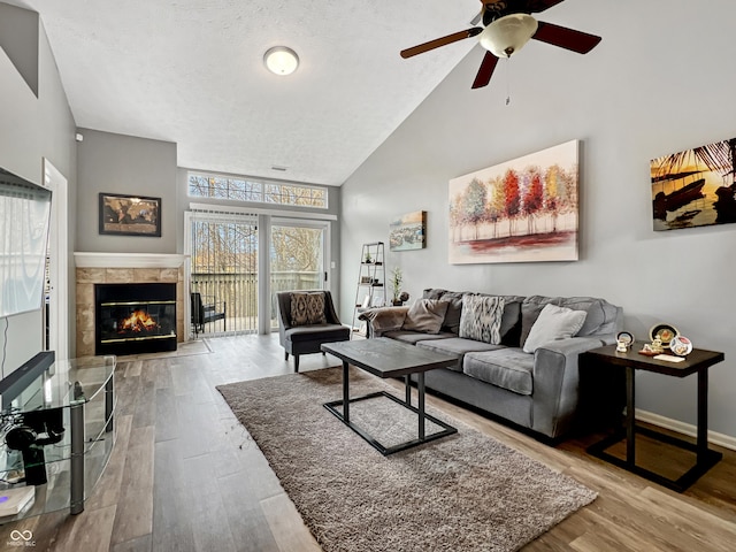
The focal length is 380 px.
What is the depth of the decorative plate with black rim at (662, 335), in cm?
235.2
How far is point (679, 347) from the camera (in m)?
2.172
